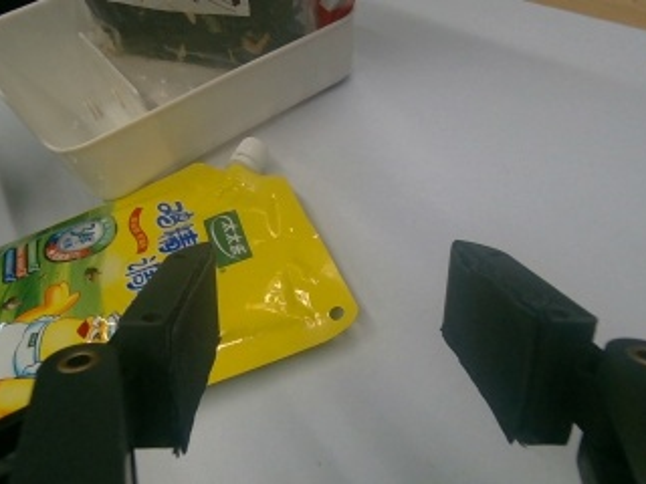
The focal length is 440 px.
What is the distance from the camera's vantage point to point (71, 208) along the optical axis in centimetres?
28.5

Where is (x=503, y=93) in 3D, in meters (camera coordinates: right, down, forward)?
(0.119, -0.098, 0.297)

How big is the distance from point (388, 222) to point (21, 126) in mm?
340

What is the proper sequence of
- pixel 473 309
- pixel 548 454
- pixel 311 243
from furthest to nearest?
1. pixel 311 243
2. pixel 548 454
3. pixel 473 309

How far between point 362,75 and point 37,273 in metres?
0.257

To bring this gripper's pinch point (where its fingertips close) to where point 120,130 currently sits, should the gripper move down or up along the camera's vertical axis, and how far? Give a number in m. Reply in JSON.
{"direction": "up", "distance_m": 0.072}

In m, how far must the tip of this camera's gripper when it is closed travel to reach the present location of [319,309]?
0.088

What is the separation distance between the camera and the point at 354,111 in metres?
0.307

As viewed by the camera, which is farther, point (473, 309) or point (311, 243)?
point (311, 243)

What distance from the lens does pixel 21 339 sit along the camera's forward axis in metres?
0.197

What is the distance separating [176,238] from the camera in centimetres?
23.0

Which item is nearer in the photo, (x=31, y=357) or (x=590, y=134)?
(x=31, y=357)

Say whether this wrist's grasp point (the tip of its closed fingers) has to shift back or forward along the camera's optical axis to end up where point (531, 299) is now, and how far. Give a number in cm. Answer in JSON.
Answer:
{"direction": "back", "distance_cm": 3.5}

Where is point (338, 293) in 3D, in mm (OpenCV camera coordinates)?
(7, 24, 202)

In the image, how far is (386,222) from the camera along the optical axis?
0.239m

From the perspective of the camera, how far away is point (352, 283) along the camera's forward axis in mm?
217

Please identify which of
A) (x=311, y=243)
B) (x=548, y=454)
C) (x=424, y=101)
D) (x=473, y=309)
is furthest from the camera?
(x=424, y=101)

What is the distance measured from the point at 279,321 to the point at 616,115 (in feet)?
0.762

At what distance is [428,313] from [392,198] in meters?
0.075

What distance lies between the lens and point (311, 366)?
0.631 feet

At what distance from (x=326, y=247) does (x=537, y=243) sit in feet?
0.339

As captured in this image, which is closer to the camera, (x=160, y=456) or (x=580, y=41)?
(x=160, y=456)

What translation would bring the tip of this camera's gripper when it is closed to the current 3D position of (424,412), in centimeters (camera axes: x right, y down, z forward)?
(3.9, 5.8, 6.2)

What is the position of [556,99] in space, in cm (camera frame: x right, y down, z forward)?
(14.6, -9.0, 28.6)

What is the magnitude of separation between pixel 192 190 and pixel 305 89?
11.4 cm

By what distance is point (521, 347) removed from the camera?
0.077m

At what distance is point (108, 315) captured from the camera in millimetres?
199
